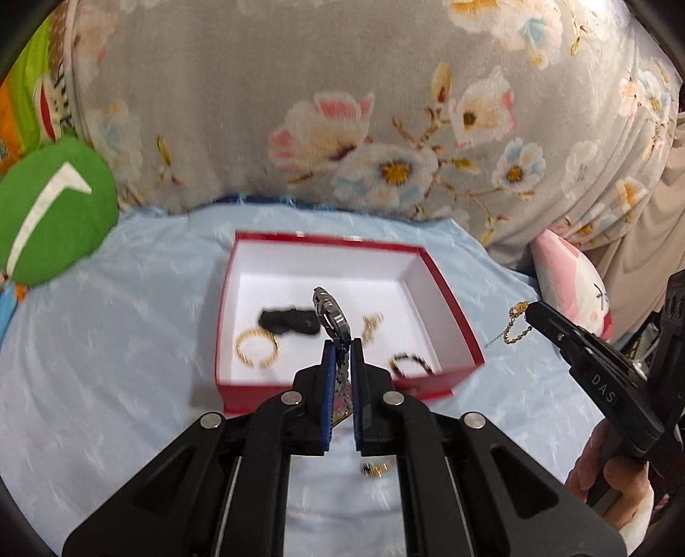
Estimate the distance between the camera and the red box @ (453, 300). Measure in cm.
38.5
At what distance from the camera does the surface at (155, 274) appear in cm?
37.9
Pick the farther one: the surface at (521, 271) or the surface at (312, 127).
surface at (521, 271)
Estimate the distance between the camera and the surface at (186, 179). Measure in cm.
45.3
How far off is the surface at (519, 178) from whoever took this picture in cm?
51.6
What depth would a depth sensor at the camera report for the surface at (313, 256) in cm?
43.8
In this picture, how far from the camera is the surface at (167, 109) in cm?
32.1
